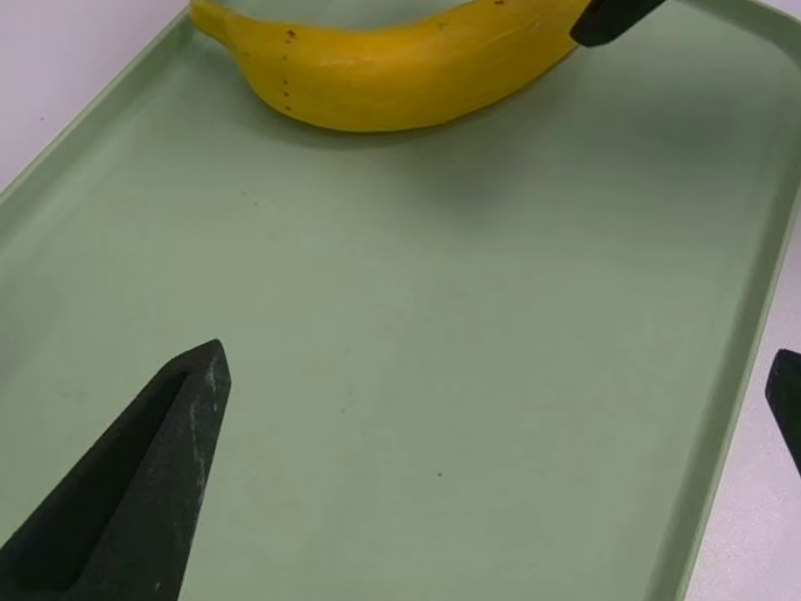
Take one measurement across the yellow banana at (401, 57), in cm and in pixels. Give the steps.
True span ~ 14.3 cm
Endpoints: (239, 66), (573, 48)
Span in pixels = sqrt((573 - 239)**2 + (66 - 48)**2) = 334 px
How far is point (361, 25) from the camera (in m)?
0.333
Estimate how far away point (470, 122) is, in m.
0.316
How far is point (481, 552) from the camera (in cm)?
23.9
